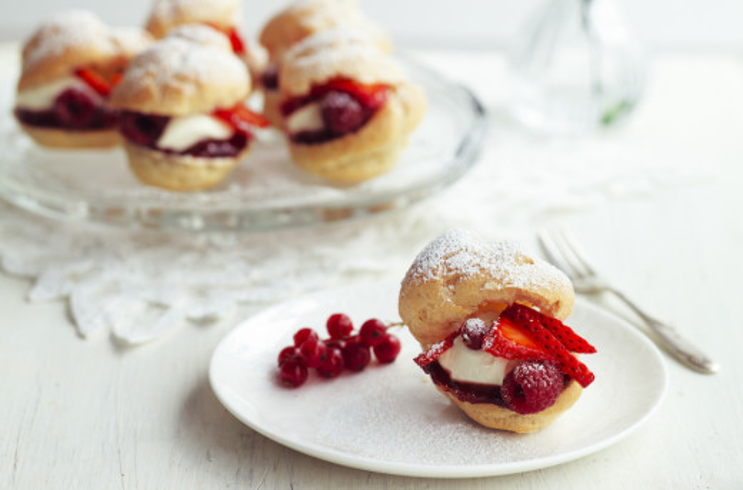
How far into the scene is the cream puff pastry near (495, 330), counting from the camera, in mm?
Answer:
524 millimeters.
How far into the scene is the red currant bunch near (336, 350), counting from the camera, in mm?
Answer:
581 millimeters.
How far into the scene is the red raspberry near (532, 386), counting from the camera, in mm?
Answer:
518 millimeters.
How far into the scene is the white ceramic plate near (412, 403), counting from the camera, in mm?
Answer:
561 millimeters.
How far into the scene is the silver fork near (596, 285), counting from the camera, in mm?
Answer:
672 millimeters.
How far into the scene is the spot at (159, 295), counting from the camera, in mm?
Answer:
676 millimeters.
